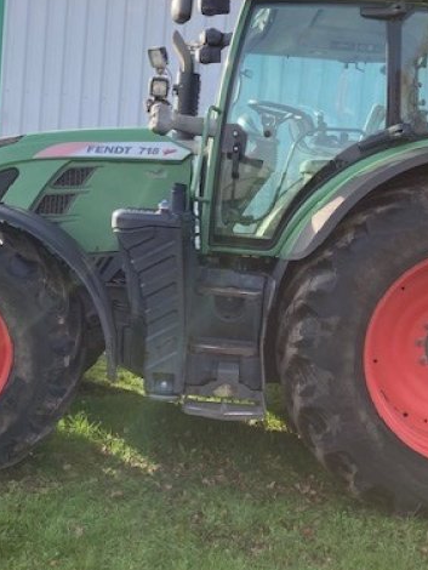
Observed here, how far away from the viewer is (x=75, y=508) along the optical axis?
323 centimetres

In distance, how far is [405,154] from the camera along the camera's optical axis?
317 centimetres

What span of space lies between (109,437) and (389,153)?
205 cm

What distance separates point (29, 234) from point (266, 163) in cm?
117

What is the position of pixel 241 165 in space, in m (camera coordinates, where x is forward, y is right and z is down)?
(3.55, 0.13, -0.57)

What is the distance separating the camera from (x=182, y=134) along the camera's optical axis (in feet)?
12.5

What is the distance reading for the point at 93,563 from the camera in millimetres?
2836

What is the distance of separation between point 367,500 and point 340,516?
142mm

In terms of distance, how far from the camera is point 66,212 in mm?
3877

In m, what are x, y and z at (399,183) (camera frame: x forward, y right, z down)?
(3.28, 0.81, -0.44)

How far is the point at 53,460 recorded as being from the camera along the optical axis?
3.73m

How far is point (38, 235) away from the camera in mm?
3406

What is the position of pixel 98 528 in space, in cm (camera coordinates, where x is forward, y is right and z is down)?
(308, -46, 98)

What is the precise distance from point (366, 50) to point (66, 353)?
77.6 inches

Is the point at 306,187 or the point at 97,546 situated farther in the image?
the point at 306,187

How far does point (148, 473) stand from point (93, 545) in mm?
717

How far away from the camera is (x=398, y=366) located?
339 cm

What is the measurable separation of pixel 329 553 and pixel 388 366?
830 millimetres

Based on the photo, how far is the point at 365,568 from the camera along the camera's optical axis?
2931 mm

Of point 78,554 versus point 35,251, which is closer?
point 78,554

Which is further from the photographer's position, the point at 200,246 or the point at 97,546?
the point at 200,246
